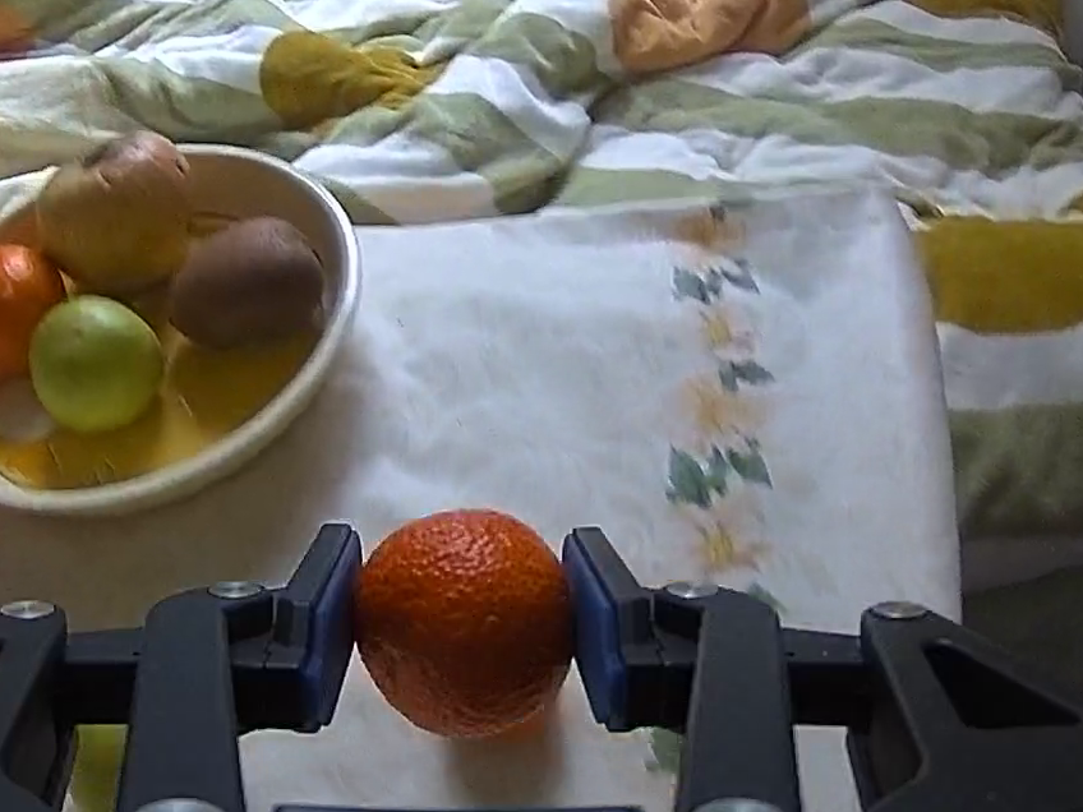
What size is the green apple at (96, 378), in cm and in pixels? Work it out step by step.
Real size ≈ 5.0 cm
Endpoints: (96, 296), (96, 432)
Size in pixels = 432 - 296 = 136 px
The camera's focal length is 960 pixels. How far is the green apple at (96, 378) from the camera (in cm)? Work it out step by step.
Depth = focal length · real size / size in pixels = 960 · 5.0 / 136 = 35.3 cm
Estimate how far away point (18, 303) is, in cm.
35.5
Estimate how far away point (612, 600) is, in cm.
10.6
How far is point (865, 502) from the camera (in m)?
0.30
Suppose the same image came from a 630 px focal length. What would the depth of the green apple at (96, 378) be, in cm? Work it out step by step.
Depth = focal length · real size / size in pixels = 630 · 5.0 / 136 = 23.2 cm
